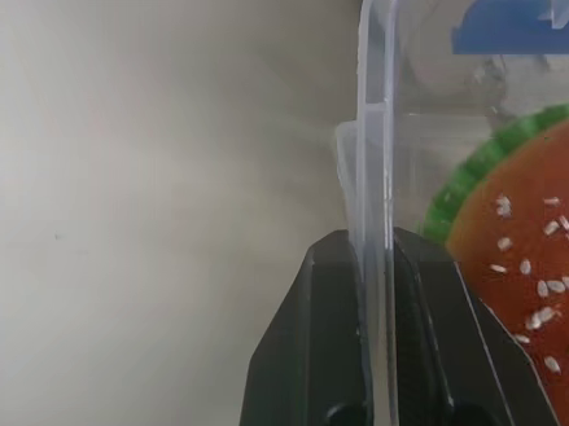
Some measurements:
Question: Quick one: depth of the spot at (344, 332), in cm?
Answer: 6.6

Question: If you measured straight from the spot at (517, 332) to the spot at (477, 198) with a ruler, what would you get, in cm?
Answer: 2.6

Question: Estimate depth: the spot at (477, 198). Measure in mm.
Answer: 96

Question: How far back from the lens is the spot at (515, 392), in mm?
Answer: 59

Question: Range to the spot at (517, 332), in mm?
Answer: 86

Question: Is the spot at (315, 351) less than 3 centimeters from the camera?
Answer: no

